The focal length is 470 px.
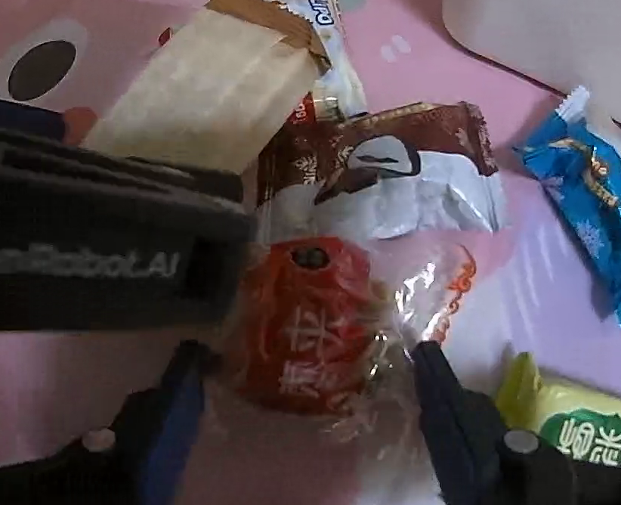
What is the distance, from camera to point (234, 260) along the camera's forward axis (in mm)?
77

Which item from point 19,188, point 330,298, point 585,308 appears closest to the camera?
point 19,188

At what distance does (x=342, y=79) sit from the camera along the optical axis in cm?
15.5

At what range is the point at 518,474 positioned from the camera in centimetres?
7.1

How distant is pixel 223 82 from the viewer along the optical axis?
0.464ft

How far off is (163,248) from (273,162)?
87mm

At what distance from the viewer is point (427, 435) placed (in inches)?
3.90

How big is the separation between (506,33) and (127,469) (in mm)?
179

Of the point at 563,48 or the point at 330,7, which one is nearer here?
the point at 563,48

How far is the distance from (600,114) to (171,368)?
0.503ft

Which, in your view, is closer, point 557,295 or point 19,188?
point 19,188

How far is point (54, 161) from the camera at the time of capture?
0.06 metres

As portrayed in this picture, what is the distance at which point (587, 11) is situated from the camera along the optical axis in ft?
0.39

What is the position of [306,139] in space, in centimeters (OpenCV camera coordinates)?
(-0.1, -3.7, 15.1)

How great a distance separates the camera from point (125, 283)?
0.07m

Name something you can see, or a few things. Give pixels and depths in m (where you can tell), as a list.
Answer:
- brown chocolate packet (383,164): 0.133 m
- white bin (572,13): 0.123 m
- blue packet (602,209): 0.123 m
- clear wrapper (307,338)
- green packet (602,429): 0.103 m

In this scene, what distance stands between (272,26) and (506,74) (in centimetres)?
9.7

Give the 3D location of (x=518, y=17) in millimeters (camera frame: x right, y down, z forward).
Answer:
(75, -84, 139)
